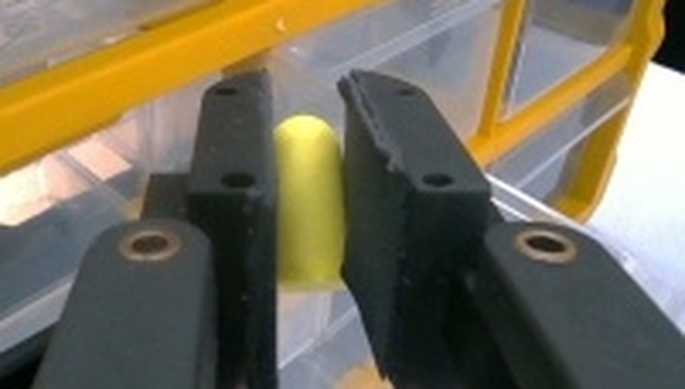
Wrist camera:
- What's the camera's distance to point (560, 131)?
- Roughly 344 millimeters
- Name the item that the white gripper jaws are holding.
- The jaws are black, not white.
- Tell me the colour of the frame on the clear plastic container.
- Orange-yellow
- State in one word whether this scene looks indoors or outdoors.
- Indoors
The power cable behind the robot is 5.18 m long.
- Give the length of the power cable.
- 5.18 m
